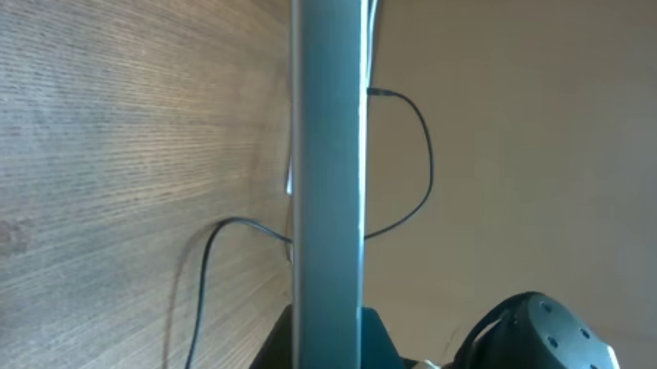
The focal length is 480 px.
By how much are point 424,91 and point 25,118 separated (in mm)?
746

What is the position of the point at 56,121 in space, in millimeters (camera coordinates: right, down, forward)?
(-121, -28, 213)

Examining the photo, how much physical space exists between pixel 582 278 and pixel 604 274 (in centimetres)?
3.7

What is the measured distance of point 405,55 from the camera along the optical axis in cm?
86.4

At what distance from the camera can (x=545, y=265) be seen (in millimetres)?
850

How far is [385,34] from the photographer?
34.17 inches

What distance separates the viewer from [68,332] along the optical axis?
246 mm

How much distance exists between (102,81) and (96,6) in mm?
36

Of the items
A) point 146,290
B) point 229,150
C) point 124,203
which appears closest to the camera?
point 124,203

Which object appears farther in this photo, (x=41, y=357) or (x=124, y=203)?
(x=124, y=203)

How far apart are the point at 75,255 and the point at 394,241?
72.1 centimetres

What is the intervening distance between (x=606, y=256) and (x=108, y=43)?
0.860 meters

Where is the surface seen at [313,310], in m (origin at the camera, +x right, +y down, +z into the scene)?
(-0.002, 0.015, 0.059)

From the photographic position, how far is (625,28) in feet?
2.551

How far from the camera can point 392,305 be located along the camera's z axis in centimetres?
93.1

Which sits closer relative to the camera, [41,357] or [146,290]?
[41,357]

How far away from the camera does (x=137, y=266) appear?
0.962 ft

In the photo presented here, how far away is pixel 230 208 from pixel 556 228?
652 mm

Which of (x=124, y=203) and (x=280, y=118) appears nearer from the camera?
(x=124, y=203)

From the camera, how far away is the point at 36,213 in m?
0.212

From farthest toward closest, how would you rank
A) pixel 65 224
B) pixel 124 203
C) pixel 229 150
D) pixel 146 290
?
pixel 229 150, pixel 146 290, pixel 124 203, pixel 65 224

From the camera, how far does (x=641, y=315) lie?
82.7 centimetres

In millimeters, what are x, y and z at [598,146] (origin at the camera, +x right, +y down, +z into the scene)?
(464, -66, 807)
